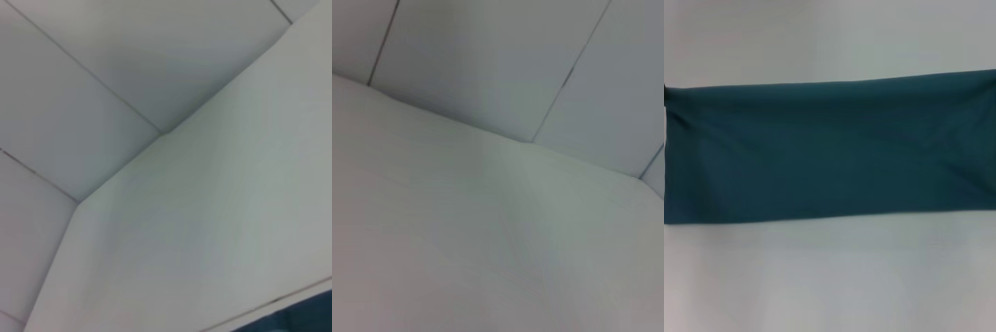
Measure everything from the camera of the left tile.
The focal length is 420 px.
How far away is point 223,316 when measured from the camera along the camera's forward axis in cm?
48.2

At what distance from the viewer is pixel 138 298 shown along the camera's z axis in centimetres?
65.7

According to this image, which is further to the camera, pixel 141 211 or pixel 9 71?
pixel 9 71

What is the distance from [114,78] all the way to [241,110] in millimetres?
332

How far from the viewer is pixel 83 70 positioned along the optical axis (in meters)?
0.961

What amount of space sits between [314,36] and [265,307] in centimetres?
48.8

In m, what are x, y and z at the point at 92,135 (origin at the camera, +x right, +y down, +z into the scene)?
(-0.190, -0.079, 1.081)

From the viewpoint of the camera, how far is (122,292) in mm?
713

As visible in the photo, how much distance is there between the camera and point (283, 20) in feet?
2.666

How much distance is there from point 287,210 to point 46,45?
2.226 ft

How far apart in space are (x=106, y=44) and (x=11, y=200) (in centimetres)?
51.7

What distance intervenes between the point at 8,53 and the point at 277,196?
2.371 feet

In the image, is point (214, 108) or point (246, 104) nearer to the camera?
point (246, 104)

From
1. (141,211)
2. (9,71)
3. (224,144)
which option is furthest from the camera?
(9,71)

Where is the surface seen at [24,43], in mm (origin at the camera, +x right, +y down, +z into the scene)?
(-314, -273, 942)

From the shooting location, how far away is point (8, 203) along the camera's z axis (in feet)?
3.726

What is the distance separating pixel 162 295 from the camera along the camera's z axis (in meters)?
0.606

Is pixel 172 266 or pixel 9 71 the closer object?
pixel 172 266

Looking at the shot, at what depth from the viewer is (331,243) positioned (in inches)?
16.55

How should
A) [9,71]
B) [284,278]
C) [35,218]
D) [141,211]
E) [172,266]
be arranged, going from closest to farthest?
[284,278] < [172,266] < [141,211] < [9,71] < [35,218]

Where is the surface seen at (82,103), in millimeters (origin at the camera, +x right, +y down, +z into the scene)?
(-202, -152, 1021)

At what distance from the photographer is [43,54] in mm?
954

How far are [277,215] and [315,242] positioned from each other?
0.259 ft
